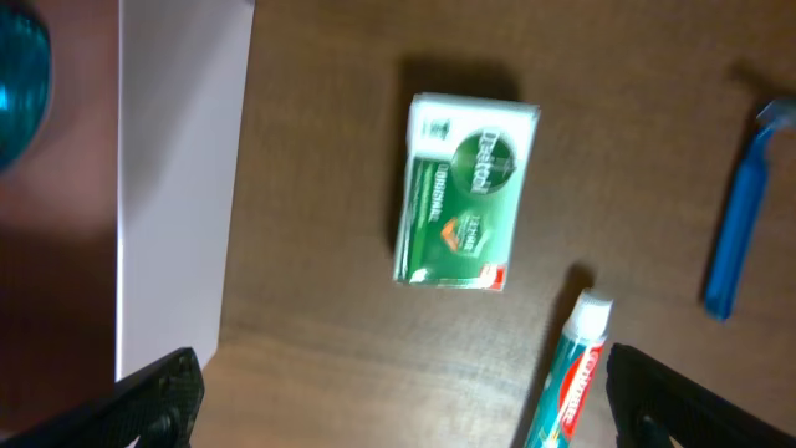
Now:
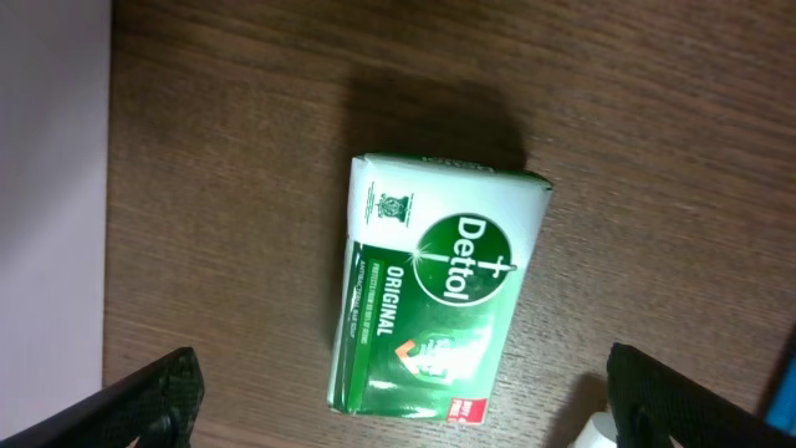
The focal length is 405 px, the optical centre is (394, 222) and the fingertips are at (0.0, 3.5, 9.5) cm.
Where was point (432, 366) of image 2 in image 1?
[465, 243]
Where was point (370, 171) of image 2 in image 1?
[423, 104]
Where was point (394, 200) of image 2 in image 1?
[439, 125]
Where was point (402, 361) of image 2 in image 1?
[446, 240]
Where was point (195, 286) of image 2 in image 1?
[295, 210]
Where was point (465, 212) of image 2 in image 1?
[484, 130]
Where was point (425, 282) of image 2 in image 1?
[460, 181]
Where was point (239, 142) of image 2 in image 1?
[329, 104]
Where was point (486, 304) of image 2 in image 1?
[500, 195]
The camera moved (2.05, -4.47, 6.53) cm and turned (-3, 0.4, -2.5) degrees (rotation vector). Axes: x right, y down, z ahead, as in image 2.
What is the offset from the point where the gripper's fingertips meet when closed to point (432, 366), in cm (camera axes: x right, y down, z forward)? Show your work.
Same point in image 1: (465, 243)
Lens distortion: small
Without the rotation = (465, 243) rotated by (3, -0.4, 2.5) degrees = (461, 225)
Disparity in y = 225 - 366 = -141 px
Pixels from centre = 225 - 222 = 3 px
Depth = (focal length × move down - pixels from centre × move ahead) / disparity = (405 × (-4.47) - 3 × 6.53) / (-141) = (-1810.35 - 19.59) / (-141) = -1829.94 / (-141) = 13.0 cm
Right of the camera = (x - centre x) × depth / focal length = (432 - 394) × 13.0 / 405 = 1.2 cm
Down from the camera = (y - centre y) × depth / focal length = (366 - 222) × 13.0 / 405 = 4.6 cm
From the fingertips = (right, down, depth) - fingertips = (1.2, 4.6, 13.0) - (0.0, 3.5, 9.5) = (1.2, 1.1, 3.5) cm
Would the fingertips close on that exact spot? no
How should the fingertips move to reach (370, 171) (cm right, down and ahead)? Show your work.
Same point in image 1: (423, 104)
Lens distortion: small
Without the rotation = (423, 104) rotated by (3, -0.4, 2.5) degrees = (426, 82)
Disparity in y = 82 - 171 = -89 px
Pixels from centre = 82 - 222 = -140 px
Depth = (focal length × move down - pixels from centre × move ahead) / disparity = (405 × (-4.47) - (-140) × 6.53) / (-89) = (-1810.35 - (-914.2)) / (-89) = -896.15 / (-89) = 10.1 cm
Right of the camera = (x - centre x) × depth / focal length = (370 - 394) × 10.1 / 405 = -0.6 cm
Down from the camera = (y - centre y) × depth / focal length = (171 - 222) × 10.1 / 405 = -1.3 cm
From the fingertips = (right, down, depth) - fingertips = (-0.6, -1.3, 10.1) - (0.0, 3.5, 9.5) = (-0.6, -4.8, 0.6) cm
Would the fingertips close on that exact spot? no
